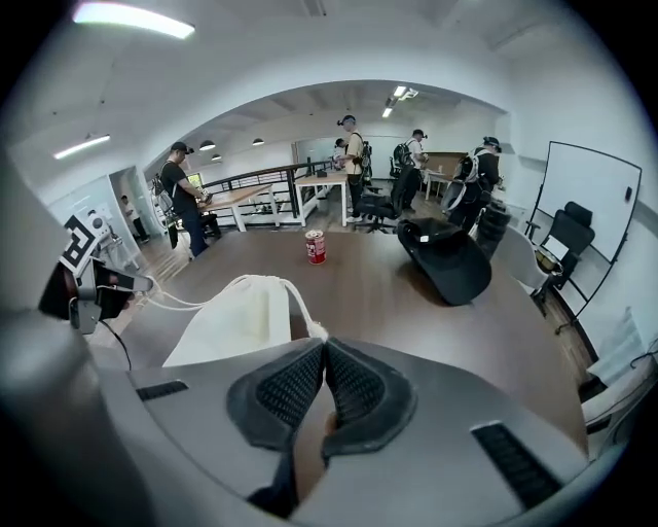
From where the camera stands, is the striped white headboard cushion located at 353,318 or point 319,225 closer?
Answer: no striped white headboard cushion in this image
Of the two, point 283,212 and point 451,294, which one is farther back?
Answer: point 283,212
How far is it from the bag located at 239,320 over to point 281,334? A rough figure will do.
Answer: 9 cm
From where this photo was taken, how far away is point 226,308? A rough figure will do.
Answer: 25 cm
